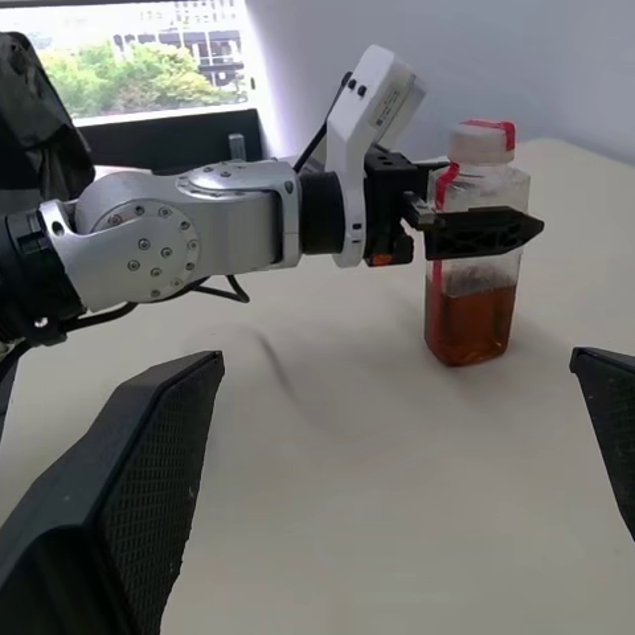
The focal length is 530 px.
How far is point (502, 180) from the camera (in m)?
0.307
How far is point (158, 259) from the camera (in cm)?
26.7
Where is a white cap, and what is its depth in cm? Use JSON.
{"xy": [480, 142], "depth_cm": 29.6}
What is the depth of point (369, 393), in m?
0.346
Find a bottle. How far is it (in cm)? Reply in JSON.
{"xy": [468, 307], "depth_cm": 34.5}
